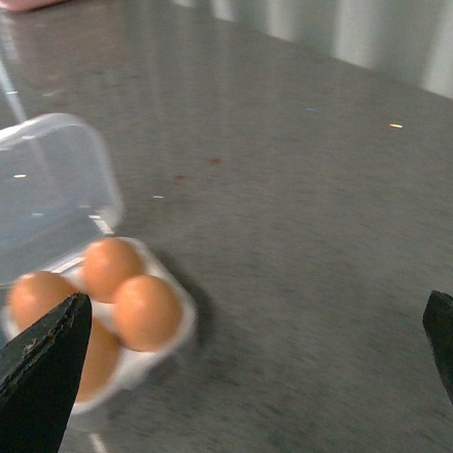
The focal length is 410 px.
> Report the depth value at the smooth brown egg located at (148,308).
Roughly 23.2cm.
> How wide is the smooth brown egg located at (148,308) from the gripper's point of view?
Roughly 3.9cm.
